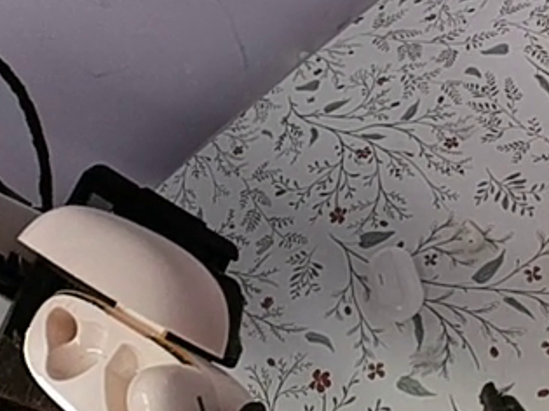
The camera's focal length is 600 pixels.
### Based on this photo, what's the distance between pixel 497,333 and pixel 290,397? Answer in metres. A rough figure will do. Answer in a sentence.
Going straight from pixel 497,333 to pixel 290,397 covers 0.17 m.

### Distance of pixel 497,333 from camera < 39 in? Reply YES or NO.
YES

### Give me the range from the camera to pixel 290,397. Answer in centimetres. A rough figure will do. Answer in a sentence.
From where the picture was taken, pixel 290,397 is about 46 cm away.

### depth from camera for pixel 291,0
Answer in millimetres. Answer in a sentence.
From where the picture was taken, pixel 291,0 is about 769 mm away.

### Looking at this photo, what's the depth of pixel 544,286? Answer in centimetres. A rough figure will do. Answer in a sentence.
The estimated depth of pixel 544,286 from the camera is 41 cm.

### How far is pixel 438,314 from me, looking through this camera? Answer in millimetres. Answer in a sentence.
From where the picture was taken, pixel 438,314 is about 442 mm away.

